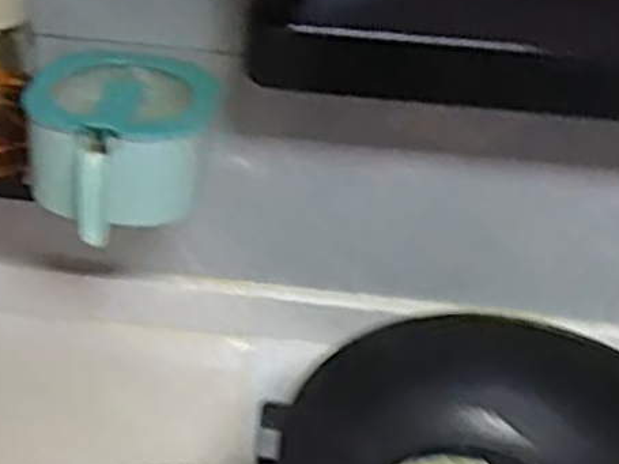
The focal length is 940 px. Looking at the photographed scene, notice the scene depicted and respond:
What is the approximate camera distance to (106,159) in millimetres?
640

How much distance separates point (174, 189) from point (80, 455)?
0.27 meters

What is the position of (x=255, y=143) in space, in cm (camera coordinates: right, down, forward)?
(-4.8, -7.4, 79.5)

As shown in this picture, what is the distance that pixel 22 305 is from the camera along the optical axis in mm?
896

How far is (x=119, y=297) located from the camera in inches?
35.42

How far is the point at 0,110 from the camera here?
0.72m

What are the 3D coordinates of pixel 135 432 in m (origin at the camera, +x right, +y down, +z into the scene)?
(-0.156, 0.178, 0.821)

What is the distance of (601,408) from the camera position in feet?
2.47

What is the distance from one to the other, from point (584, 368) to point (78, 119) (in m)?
0.42

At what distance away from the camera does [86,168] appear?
0.64m

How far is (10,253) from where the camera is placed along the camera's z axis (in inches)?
34.76

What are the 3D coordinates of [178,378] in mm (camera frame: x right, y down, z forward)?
(-123, 137, 866)

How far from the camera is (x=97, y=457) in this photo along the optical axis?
31.40 inches

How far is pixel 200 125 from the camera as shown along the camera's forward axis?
699 mm
